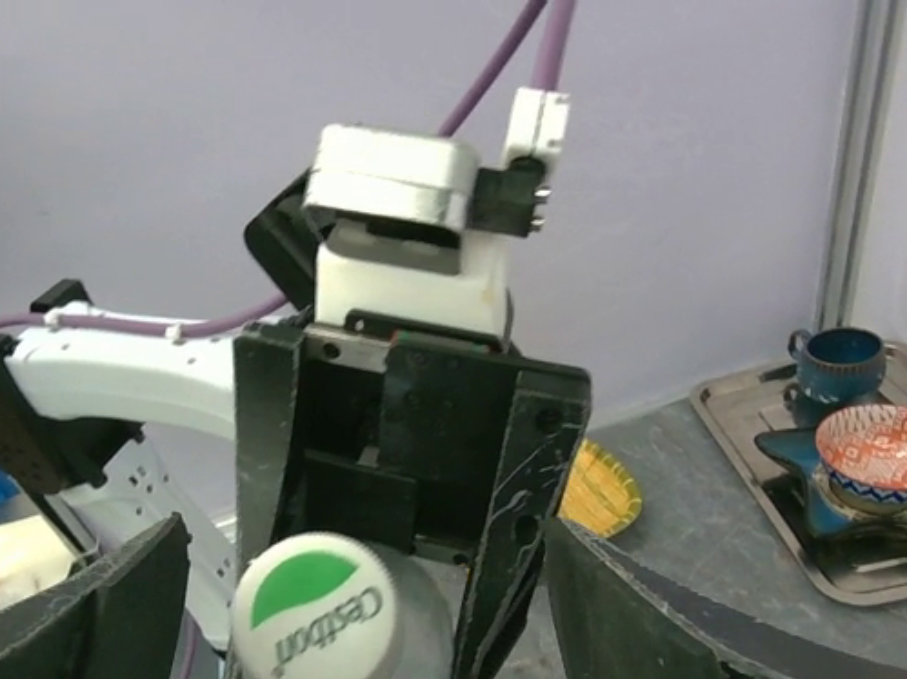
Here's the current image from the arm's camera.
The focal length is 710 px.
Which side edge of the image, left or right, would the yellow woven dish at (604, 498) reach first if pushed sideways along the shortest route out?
Right

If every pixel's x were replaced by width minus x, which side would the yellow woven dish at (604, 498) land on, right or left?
Left

